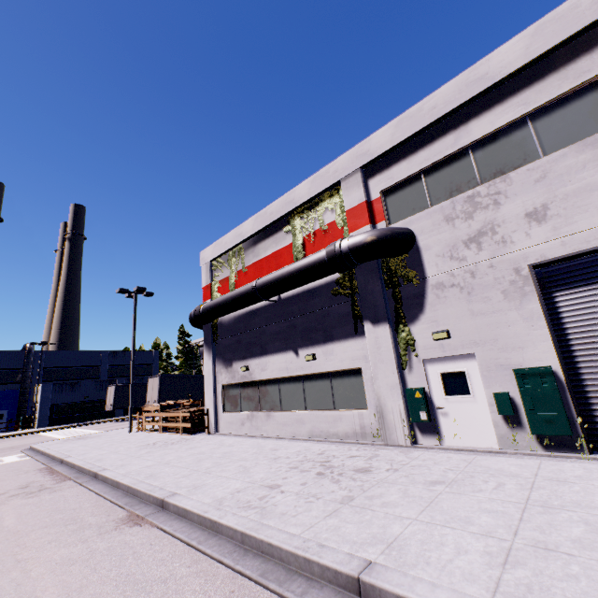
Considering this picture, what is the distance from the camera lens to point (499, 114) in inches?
345

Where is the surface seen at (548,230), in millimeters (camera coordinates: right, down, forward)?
(6403, -1759, 7660)

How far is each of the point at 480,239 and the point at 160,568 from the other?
1024 centimetres

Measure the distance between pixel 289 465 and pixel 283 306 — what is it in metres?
7.23

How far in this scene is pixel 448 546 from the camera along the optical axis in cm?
375

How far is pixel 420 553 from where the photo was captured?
3662 millimetres

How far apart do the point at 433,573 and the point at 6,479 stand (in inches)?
606

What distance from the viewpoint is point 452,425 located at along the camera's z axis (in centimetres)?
866

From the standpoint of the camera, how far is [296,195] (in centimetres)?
1394

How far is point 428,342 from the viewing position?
9344 mm

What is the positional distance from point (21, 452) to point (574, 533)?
1012 inches

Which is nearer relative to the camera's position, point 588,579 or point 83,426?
point 588,579

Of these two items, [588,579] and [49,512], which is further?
[49,512]

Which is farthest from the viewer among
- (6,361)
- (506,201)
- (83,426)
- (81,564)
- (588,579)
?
(6,361)

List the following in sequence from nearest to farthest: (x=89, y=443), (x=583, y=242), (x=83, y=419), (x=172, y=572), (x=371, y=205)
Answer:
1. (x=172, y=572)
2. (x=583, y=242)
3. (x=371, y=205)
4. (x=89, y=443)
5. (x=83, y=419)

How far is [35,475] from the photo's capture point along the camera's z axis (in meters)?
11.6

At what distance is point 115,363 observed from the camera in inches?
1924

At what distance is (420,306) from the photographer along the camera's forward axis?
9.64 m

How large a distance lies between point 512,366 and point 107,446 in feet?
58.5

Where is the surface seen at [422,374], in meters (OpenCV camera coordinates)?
(3.87, 2.35, 9.34)

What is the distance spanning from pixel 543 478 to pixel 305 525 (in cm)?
444

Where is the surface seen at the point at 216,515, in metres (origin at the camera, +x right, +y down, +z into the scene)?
(-1.48, 3.88, 5.36)

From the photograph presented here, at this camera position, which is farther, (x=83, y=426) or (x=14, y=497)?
(x=83, y=426)
